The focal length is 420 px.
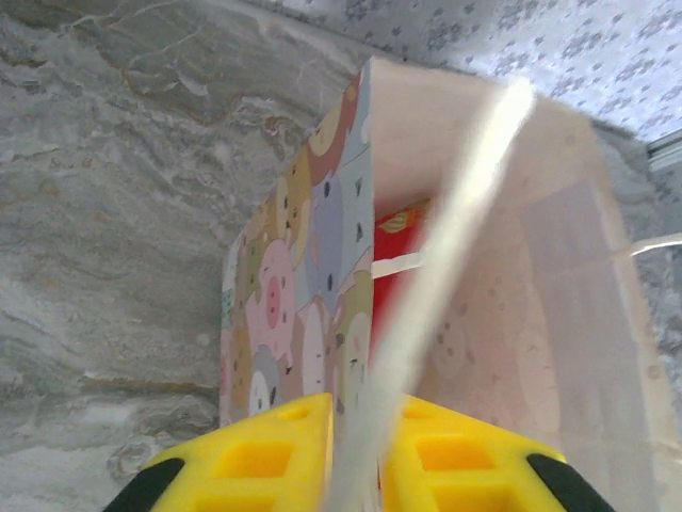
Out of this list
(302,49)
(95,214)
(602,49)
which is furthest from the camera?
(602,49)

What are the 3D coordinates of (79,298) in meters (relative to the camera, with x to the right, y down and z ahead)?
(-0.202, 0.031, 0.313)

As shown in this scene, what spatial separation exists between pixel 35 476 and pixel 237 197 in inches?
9.96

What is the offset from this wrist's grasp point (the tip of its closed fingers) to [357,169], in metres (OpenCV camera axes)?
(0.002, -0.061, 0.031)

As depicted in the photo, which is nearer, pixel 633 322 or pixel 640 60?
pixel 633 322

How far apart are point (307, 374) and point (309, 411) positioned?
73 mm

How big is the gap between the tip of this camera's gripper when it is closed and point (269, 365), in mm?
115

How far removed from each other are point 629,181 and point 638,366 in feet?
2.13

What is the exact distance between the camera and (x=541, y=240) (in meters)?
0.21

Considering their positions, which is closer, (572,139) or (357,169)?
(357,169)

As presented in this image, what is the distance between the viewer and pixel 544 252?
0.692ft

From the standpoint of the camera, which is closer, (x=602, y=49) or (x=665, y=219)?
(x=602, y=49)

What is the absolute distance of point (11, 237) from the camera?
0.30m

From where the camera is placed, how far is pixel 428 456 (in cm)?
7.0

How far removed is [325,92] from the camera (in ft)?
1.51

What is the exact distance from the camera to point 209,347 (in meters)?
0.35

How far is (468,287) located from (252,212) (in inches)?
8.75

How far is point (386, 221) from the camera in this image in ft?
0.84

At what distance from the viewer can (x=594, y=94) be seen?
637 millimetres

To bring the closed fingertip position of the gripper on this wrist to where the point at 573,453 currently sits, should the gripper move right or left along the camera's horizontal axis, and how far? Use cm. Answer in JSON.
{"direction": "right", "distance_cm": 10.2}

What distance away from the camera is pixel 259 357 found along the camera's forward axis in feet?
0.72

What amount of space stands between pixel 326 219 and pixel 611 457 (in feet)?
0.52

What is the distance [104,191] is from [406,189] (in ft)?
0.84

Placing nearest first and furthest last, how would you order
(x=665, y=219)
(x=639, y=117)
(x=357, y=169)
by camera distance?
(x=357, y=169) < (x=639, y=117) < (x=665, y=219)

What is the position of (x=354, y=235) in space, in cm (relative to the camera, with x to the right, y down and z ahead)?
(0.2, -0.6, 12.2)

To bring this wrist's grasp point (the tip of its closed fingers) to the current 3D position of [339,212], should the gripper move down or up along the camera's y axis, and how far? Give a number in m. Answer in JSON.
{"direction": "up", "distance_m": 0.049}

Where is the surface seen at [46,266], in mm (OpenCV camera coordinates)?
(-224, 7, 309)
